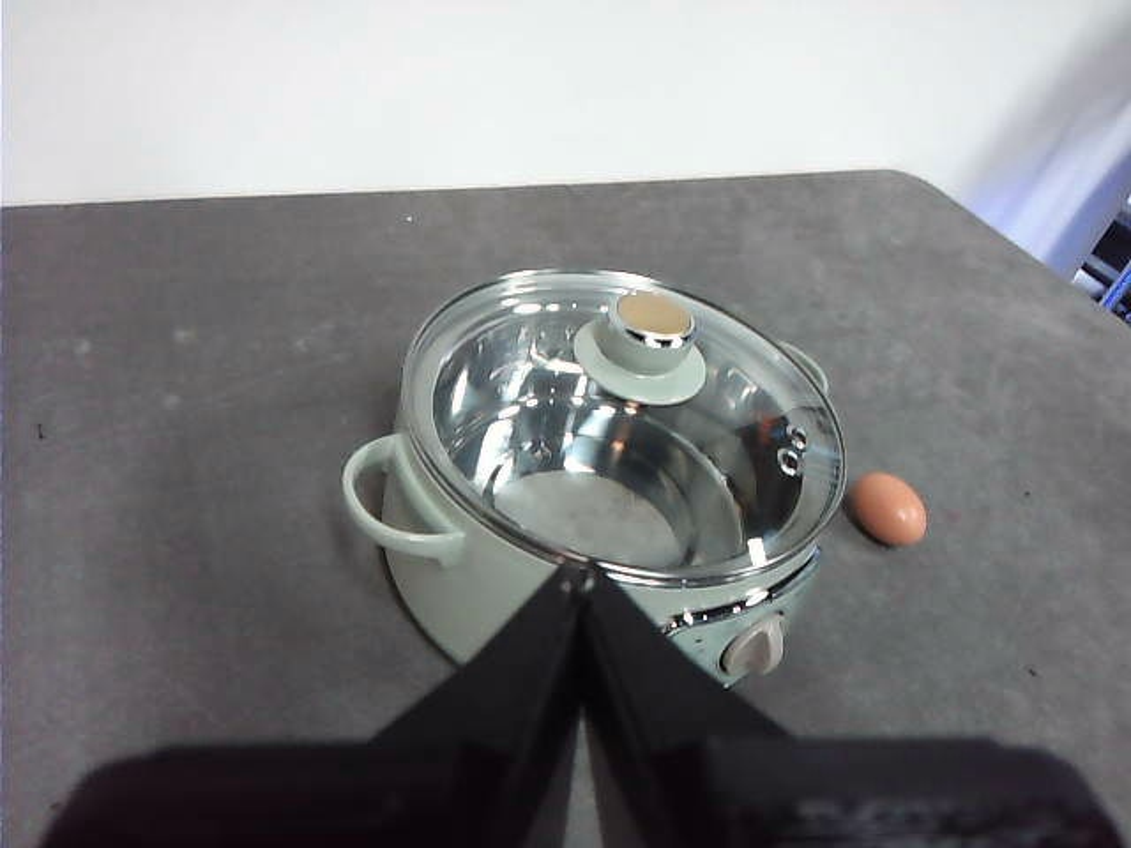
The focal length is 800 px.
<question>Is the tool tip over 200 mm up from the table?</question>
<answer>yes</answer>
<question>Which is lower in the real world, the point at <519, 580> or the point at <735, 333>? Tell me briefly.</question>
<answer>It's the point at <519, 580>.</answer>
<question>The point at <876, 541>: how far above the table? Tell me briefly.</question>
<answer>Its height is 0 mm.</answer>
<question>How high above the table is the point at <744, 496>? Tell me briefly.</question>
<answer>It's 68 mm up.</answer>
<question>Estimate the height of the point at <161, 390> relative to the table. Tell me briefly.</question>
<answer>Its height is 0 mm.</answer>
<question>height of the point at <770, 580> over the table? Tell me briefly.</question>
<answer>It's 126 mm up.</answer>
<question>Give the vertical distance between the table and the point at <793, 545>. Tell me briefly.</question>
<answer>Its height is 134 mm.</answer>
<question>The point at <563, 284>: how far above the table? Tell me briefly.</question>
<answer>Its height is 135 mm.</answer>
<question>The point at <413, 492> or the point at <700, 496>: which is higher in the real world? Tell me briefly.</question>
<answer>It's the point at <413, 492>.</answer>
